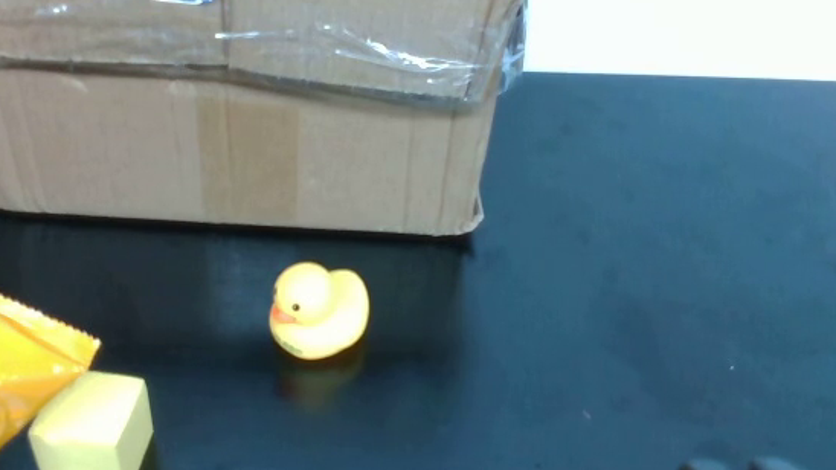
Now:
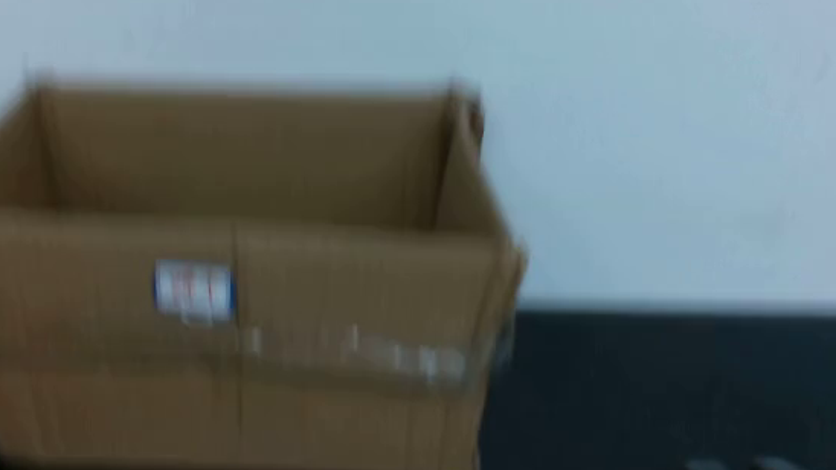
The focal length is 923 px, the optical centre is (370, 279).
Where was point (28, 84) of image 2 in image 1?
out of view
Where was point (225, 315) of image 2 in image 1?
out of view
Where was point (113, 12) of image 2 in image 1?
out of view
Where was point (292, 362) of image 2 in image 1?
[283, 60]
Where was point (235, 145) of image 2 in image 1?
out of view
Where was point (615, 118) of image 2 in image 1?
out of view
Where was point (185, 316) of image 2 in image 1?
out of view
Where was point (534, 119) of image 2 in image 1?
out of view
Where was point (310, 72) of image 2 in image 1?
out of view
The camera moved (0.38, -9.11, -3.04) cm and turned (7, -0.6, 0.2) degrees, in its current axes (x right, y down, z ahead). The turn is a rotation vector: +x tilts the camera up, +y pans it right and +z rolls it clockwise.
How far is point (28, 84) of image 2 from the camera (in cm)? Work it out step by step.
Match in image 1: out of view, so can't triangulate
Depth: about 57.2 cm
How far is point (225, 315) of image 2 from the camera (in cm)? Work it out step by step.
Match in image 1: out of view, so can't triangulate
Depth: about 45.7 cm
